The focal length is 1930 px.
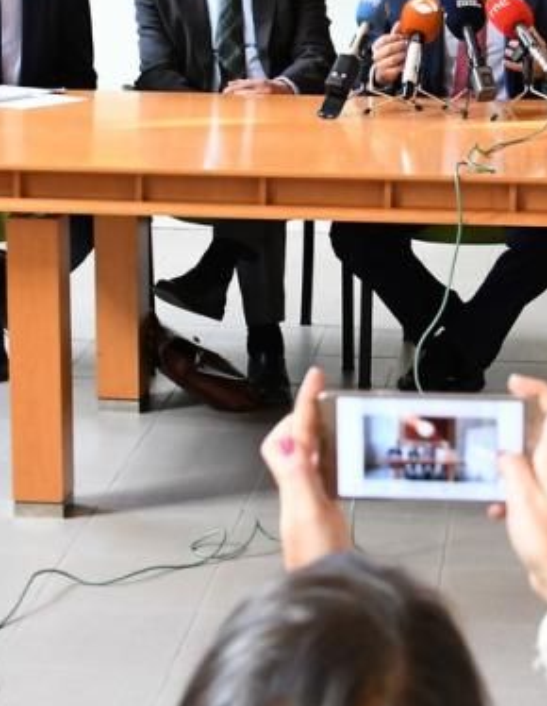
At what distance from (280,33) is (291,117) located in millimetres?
699

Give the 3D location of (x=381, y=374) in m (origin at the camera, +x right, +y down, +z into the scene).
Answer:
(0.26, 0.05, 4.54)

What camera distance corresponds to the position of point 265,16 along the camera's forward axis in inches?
183

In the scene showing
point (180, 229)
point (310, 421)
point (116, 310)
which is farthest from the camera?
point (180, 229)

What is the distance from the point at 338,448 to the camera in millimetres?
1415

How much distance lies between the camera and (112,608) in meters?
3.18

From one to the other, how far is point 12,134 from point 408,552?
1.10 m

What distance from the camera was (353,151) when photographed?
3554mm

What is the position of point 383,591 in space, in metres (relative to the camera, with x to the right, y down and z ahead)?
(0.05, 0.11, 0.91)

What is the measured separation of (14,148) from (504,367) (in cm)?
157

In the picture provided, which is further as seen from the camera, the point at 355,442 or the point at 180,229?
the point at 180,229

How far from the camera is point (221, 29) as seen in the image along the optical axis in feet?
15.2

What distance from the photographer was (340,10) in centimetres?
609

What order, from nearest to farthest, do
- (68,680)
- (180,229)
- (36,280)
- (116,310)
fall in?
(68,680) → (36,280) → (116,310) → (180,229)

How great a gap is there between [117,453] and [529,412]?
261 centimetres

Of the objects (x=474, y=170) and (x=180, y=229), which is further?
(x=180, y=229)

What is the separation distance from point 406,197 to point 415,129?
0.54 metres

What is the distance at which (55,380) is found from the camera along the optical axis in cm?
357

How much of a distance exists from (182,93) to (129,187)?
3.60ft

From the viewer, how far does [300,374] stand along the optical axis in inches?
184

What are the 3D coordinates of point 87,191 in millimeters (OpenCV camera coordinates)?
(-326, -283, 3434)

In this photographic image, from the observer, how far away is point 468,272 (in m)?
5.70

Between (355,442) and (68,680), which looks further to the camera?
(68,680)
